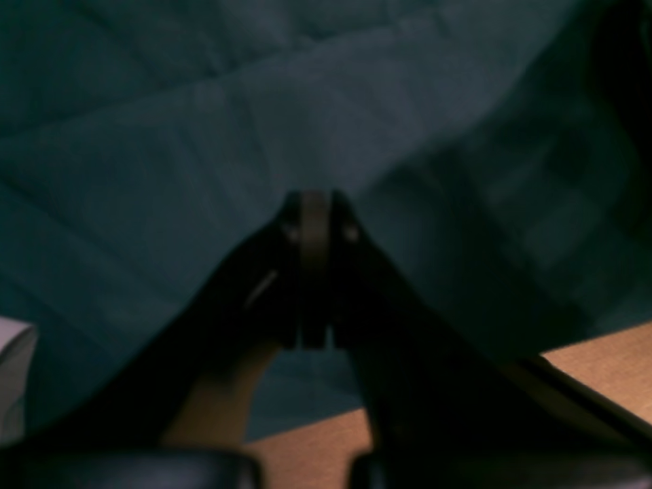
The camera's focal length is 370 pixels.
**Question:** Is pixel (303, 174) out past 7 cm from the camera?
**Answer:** Yes.

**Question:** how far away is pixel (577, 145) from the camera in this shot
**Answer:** Roughly 16.7 cm.

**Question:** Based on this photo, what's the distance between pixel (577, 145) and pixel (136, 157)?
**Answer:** 20.0 cm

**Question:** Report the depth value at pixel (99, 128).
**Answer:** About 16.7 cm from the camera.

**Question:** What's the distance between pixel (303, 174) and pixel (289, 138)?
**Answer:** It's about 1.7 cm.

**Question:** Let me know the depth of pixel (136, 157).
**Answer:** Approximately 16.8 cm.

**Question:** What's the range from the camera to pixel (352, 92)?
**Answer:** Its depth is about 16.7 cm.

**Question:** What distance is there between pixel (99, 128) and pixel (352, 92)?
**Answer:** I get 11.8 cm.

